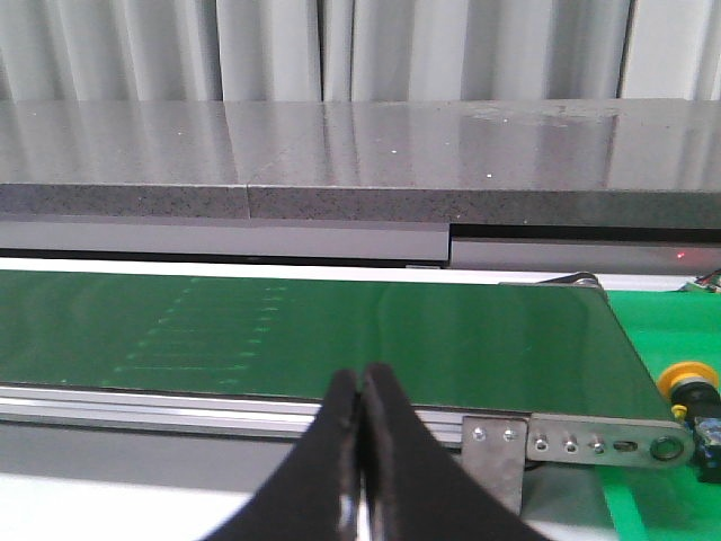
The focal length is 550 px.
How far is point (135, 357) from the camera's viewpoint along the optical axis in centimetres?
35.3

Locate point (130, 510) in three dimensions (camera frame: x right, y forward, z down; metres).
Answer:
(-0.135, 0.334, 0.150)

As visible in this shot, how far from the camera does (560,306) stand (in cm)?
40.2

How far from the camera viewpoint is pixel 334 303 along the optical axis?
16.20 inches

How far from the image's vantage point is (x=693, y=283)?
54.4 centimetres

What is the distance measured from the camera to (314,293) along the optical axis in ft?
1.402

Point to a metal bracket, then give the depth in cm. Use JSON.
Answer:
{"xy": [597, 441], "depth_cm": 28.8}

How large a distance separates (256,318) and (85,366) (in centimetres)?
11.1

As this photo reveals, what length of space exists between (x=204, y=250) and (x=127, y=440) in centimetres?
30.2

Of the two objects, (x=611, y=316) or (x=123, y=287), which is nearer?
(x=611, y=316)

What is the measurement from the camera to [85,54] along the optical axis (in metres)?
1.261

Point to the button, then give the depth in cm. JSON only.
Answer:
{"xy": [690, 380], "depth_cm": 37.6}

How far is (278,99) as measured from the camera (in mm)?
1239

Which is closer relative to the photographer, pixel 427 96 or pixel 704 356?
pixel 704 356

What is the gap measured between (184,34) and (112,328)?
3.320 feet

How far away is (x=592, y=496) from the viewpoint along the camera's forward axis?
0.335 meters

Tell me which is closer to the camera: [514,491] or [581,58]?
[514,491]

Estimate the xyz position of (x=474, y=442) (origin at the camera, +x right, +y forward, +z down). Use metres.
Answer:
(0.064, 0.303, 0.101)

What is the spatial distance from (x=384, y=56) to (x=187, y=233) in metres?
0.721
